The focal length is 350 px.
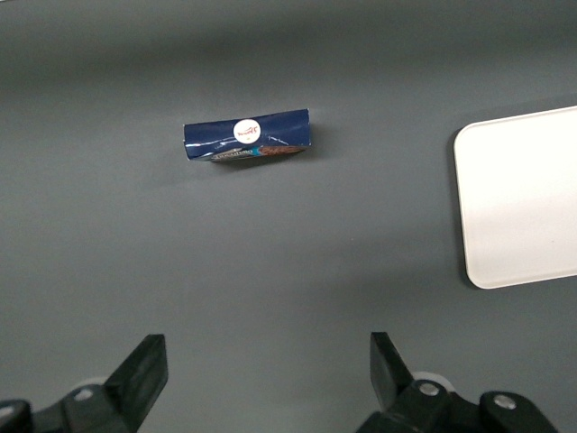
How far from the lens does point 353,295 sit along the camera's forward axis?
0.547 m

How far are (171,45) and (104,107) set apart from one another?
13.2cm

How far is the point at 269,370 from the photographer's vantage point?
1.853 ft

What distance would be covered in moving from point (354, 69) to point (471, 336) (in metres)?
0.453

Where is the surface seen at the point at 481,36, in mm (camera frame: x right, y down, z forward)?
(270, -261, 492)

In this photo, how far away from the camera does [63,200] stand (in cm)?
51.7

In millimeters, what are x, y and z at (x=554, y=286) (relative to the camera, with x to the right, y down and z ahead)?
(411, 102, 543)

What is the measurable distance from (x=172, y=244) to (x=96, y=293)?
147mm

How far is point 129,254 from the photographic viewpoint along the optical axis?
1.743ft

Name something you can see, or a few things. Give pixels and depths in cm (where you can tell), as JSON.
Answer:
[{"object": "tray", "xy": [523, 198]}, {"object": "cookie box", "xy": [247, 136], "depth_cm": 42.0}]

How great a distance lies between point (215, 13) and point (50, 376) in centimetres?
61.5

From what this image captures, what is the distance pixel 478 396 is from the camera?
57.3cm

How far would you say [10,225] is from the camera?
0.523 m

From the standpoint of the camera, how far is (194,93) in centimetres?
49.9

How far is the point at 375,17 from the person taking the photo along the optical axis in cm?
48.9
